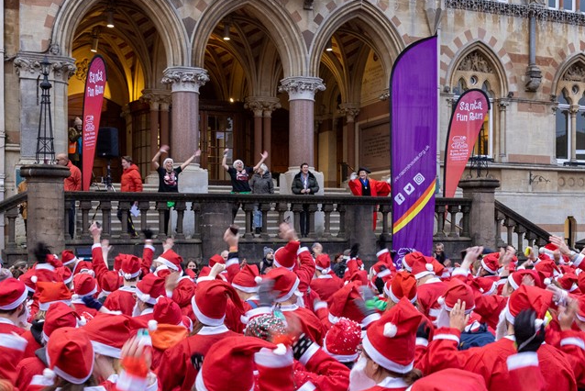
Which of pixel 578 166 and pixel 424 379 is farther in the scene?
pixel 578 166

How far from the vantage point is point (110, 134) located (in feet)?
54.1

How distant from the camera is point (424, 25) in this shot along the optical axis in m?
21.7

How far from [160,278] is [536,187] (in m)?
18.8

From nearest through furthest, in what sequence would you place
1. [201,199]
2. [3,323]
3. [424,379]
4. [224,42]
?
[424,379] → [3,323] → [201,199] → [224,42]

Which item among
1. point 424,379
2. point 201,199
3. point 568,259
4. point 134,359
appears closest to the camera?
point 424,379

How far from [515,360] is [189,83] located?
53.0 ft

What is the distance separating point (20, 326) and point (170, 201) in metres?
9.01

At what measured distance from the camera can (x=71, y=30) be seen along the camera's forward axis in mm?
17828

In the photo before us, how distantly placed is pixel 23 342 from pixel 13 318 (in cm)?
68

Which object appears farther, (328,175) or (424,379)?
(328,175)

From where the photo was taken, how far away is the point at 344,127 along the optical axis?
84.9 feet

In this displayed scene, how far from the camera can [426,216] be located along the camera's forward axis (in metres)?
11.9

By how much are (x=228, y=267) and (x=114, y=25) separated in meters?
17.1

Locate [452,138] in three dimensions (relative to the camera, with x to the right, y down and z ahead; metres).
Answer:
(3.52, -1.25, 15.99)

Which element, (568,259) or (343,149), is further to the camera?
(343,149)

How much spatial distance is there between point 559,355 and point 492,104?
20.4 m

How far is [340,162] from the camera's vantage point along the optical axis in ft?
85.8

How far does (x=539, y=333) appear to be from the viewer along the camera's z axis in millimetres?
3557

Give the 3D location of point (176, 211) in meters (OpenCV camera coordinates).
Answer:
(-2.43, 0.34, 15.29)

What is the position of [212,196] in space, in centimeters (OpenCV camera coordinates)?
(-162, 3, 1469)

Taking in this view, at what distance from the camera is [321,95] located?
2708cm

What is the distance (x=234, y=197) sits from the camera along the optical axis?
14.9 meters
